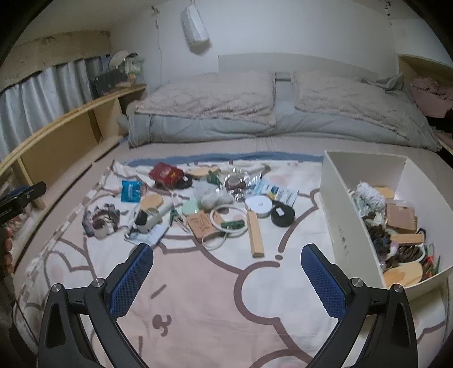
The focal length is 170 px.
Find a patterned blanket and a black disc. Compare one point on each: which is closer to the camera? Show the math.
Patterned blanket: pixel (198, 283), depth ≈ 25.0 cm
Black disc: pixel (281, 214), depth ≈ 33.4 cm
Compare the depths: 25.0 < 33.4
Closer: patterned blanket
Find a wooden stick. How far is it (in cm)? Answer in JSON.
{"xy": [254, 233], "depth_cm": 30.6}
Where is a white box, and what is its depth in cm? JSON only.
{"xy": [337, 215], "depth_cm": 25.9}
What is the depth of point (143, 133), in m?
0.74
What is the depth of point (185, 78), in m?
0.88
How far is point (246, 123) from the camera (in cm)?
70.8
